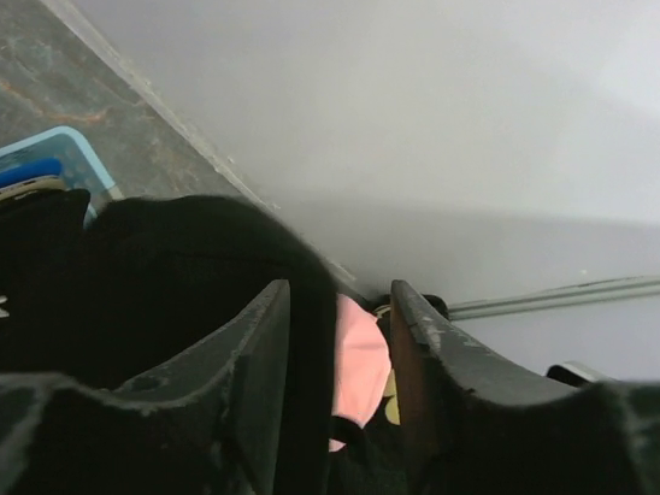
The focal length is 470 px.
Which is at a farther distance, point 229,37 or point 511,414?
point 229,37

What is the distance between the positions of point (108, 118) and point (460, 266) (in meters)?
0.643

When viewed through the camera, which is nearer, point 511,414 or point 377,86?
point 511,414

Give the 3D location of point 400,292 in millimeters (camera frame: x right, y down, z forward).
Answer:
(19, 12, 130)

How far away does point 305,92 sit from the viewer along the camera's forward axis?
574 millimetres

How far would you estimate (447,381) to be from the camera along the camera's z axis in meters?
0.073

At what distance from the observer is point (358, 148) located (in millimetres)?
646

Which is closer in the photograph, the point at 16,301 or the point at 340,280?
the point at 16,301

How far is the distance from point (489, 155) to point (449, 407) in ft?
2.030

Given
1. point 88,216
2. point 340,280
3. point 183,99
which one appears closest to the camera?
point 88,216

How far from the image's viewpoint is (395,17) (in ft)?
1.581

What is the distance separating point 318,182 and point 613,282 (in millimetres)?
615

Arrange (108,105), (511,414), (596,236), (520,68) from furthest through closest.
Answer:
(596,236) → (108,105) → (520,68) → (511,414)

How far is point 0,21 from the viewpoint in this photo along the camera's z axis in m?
0.459

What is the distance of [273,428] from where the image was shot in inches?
4.49

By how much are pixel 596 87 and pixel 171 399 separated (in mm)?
595

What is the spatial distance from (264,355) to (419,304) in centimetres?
4.2

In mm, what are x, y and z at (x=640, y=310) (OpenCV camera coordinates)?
(591, 120, 873)

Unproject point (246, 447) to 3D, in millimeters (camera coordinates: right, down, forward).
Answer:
(-14, 34, 83)

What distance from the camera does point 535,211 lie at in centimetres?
72.6

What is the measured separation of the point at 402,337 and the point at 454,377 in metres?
0.038

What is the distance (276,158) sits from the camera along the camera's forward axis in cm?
67.9

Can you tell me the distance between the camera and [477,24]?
1.559 ft
